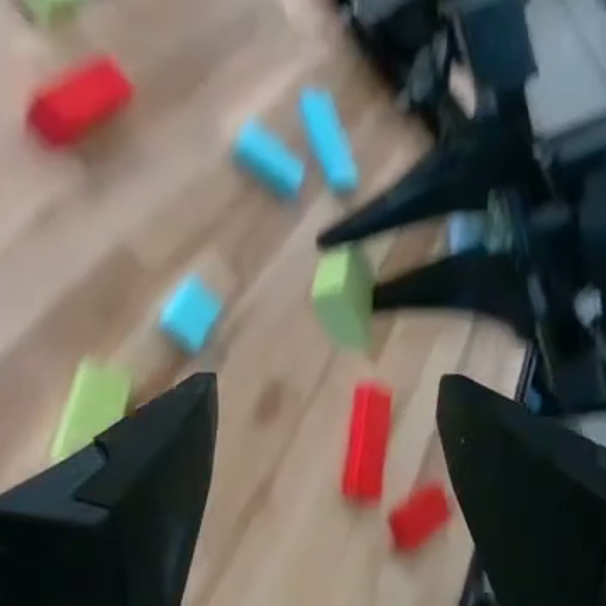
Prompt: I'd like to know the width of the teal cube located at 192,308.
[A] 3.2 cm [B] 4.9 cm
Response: [A]

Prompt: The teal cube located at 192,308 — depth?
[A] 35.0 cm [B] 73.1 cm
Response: [A]

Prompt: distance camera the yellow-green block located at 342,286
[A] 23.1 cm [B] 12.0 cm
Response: [A]

